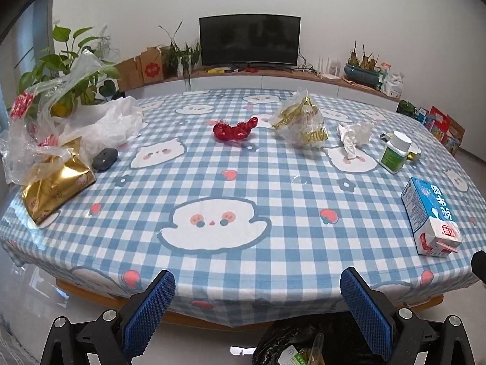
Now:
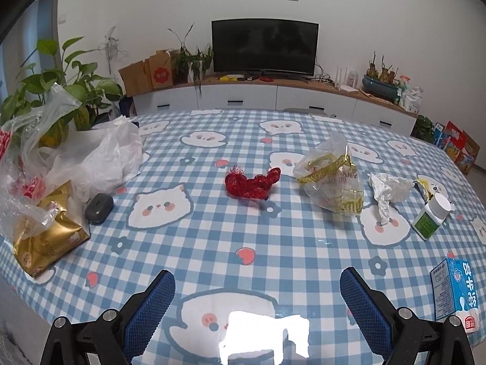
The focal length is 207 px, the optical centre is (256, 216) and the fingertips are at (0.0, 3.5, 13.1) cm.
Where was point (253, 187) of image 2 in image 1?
[236, 132]
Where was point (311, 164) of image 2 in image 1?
[282, 113]
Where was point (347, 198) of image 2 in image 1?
[311, 130]
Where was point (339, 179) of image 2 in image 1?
[304, 118]
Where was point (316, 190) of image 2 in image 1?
[287, 130]
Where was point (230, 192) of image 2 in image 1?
[217, 137]
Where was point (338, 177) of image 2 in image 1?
[303, 116]
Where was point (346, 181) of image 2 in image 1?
[309, 118]
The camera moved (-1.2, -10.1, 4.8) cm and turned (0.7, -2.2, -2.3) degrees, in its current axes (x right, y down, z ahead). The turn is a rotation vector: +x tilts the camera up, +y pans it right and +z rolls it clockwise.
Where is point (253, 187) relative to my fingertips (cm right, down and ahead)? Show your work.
In image 1: (236, 132)
Lens distortion: too large to triangulate
Depth ≈ 28.2 cm
Right of the camera = (x - centre x) * depth / focal length = (253 - 256) * 28.2 / 207 = -0.4 cm
Down from the camera = (y - centre y) * depth / focal length = (187 - 216) * 28.2 / 207 = -4.0 cm
From the fingertips = (right, down, depth) - fingertips = (-0.4, -4.0, 28.2) - (0.0, 3.5, 13.1) = (-0.4, -7.5, 15.1) cm
If I closed now, would that point be between the fingertips? no
